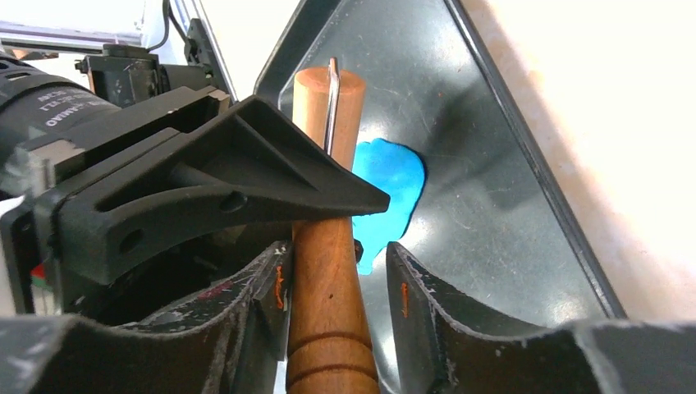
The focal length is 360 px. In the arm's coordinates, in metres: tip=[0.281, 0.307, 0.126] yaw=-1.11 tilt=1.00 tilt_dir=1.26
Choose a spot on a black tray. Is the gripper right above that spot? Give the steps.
Black tray: at (494, 235)
Going straight down, the gripper lands at: (475, 204)
Offset right in the picture ≈ 0.014 m
Offset up in the picture ≈ -0.017 m
Picture right, in the arm's axes = (cos(yaw), sin(yaw)) = (cos(-1.11), sin(-1.11)) = (0.445, -0.896)
Picture up, in the arm's axes = (-sin(yaw), cos(yaw)) = (0.896, 0.445)
Move = offset right * picture right + offset up * picture up = 0.014 * (0.445, -0.896) + (-0.017) * (0.896, 0.445) = (-0.009, -0.020) m
Goal = tip + move = (0.281, 0.307) + (-0.009, -0.020) = (0.272, 0.287) m
Distance to move = sqrt((-0.009)^2 + (-0.020)^2) = 0.022 m
Lined up (within 0.02 m)? 0.022 >= 0.02, so no
